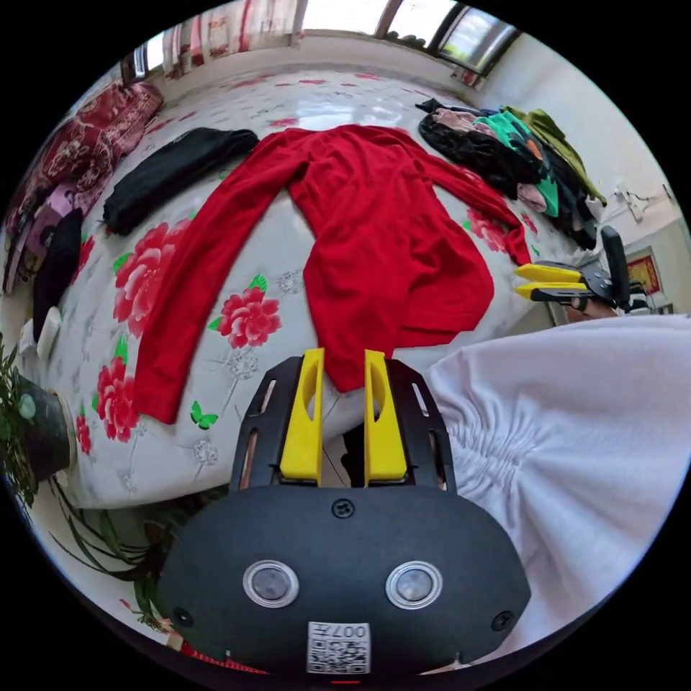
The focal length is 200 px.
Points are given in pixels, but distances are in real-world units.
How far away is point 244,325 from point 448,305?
10.77 inches

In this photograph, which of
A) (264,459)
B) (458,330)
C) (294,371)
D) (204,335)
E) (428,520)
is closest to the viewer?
(428,520)

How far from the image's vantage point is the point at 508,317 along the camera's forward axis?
0.995 ft

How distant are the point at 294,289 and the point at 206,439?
21.4 centimetres

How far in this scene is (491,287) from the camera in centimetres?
28.1

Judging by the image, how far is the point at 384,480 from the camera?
61mm

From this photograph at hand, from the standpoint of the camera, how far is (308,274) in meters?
0.245

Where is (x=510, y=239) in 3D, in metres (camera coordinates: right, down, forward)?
(0.366, -0.249, 0.326)

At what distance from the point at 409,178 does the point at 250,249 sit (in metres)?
0.326

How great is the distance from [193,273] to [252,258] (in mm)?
86

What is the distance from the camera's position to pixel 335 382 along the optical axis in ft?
0.737

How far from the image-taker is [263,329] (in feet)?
0.741

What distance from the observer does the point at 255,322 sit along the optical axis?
226 millimetres

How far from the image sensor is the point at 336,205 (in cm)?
26.0

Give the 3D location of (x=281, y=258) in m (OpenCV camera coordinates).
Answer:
(-0.090, -0.123, 0.246)

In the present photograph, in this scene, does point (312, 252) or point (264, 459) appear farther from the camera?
point (312, 252)

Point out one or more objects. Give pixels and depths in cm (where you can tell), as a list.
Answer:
- folded black garment (173,169)
- plain red long sleeve (374,237): 26.2 cm
- flowered mattress (284,248): 24.9 cm

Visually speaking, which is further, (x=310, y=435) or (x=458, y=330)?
(x=458, y=330)
